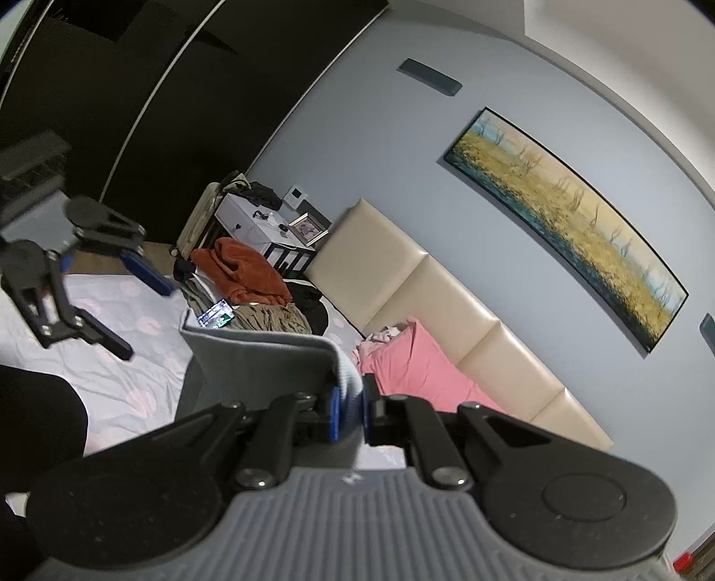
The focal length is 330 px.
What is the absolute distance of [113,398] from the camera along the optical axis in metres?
0.529

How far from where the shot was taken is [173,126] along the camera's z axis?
1371 millimetres

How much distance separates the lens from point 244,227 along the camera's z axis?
154.0 centimetres

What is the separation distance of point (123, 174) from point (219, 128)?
609mm

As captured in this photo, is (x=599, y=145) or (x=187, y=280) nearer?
(x=187, y=280)

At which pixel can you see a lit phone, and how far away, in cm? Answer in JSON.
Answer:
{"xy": [216, 315], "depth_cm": 88.2}

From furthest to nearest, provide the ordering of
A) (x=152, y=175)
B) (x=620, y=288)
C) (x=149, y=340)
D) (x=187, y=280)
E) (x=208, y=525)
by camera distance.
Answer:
(x=152, y=175)
(x=620, y=288)
(x=187, y=280)
(x=149, y=340)
(x=208, y=525)

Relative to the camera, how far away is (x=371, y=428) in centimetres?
9.1

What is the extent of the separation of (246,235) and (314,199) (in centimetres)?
50.7

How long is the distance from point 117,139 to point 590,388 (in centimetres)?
261.5

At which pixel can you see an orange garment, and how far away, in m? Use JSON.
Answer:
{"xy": [246, 268], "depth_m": 0.931}

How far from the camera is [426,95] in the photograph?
1574 millimetres

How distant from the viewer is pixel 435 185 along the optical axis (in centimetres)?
157.9

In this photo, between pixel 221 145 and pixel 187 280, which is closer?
pixel 187 280

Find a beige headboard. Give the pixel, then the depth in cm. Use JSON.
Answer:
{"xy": [447, 291], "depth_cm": 153.0}

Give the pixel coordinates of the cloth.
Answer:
[259, 362]

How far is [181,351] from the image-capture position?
782mm

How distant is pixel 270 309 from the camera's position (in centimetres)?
95.9

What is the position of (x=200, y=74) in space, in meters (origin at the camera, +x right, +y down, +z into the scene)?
(-0.817, -1.167, 1.260)

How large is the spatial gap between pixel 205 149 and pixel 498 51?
1796mm

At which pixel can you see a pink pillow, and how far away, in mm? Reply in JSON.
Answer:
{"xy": [415, 362], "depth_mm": 1391}

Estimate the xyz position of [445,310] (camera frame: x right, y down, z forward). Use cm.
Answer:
(40.1, 3.2, 153.4)

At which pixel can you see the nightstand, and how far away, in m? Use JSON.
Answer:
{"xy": [254, 228], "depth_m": 1.517}
